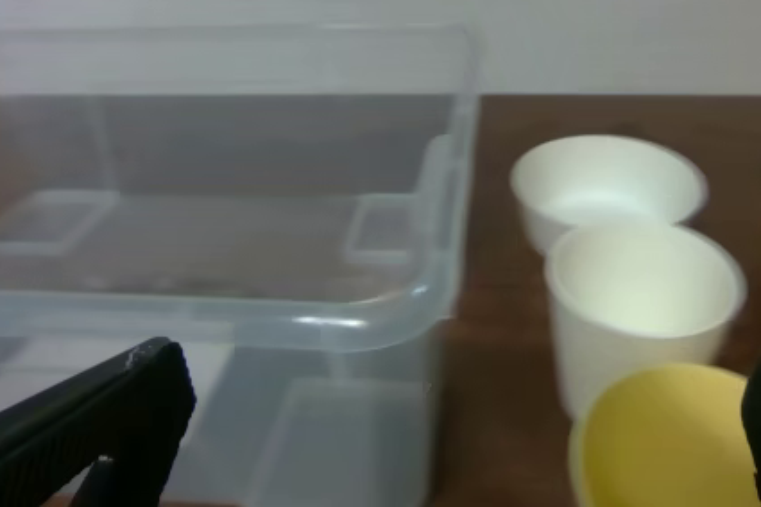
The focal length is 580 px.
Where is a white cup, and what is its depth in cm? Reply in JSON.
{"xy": [645, 280], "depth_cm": 27.6}
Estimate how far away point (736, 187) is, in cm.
44.6
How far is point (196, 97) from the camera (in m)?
0.418
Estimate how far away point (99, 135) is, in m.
0.441
